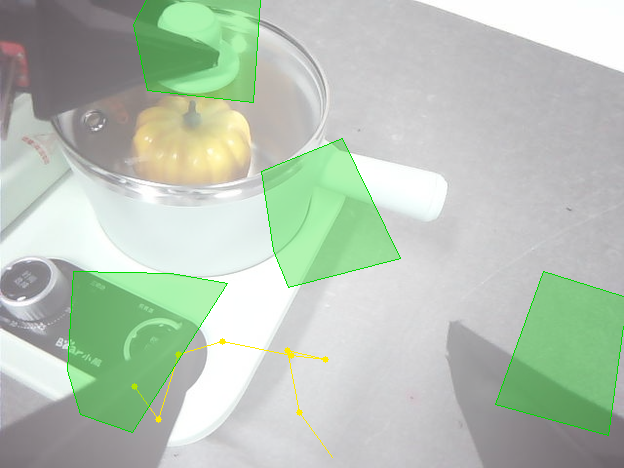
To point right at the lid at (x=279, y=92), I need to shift 2.8 cm left and 5.3 cm up.
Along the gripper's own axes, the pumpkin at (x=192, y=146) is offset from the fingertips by 8.1 cm left, 2.2 cm up and 17.7 cm forward.
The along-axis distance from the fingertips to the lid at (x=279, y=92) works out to 20.8 cm.
